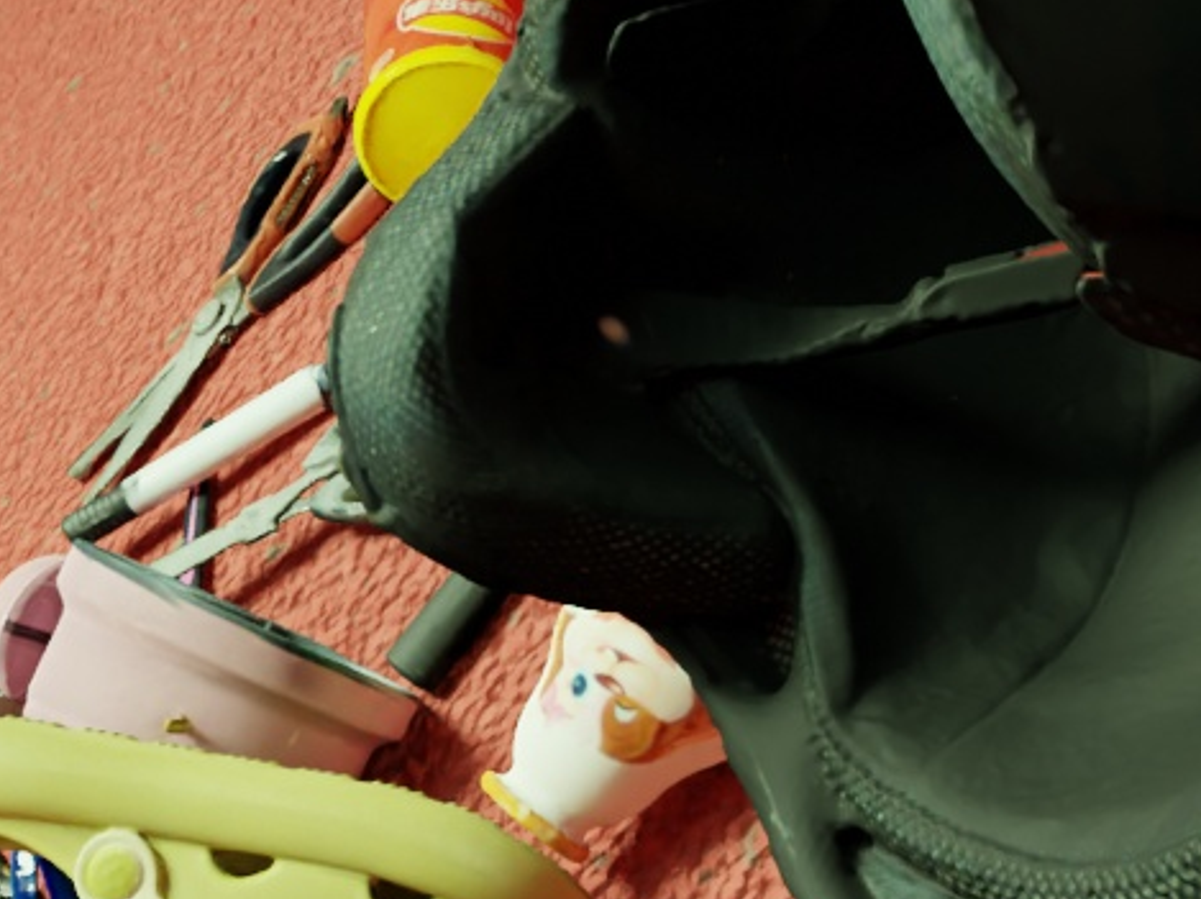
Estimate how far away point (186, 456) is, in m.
0.911
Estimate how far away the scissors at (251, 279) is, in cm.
101.4
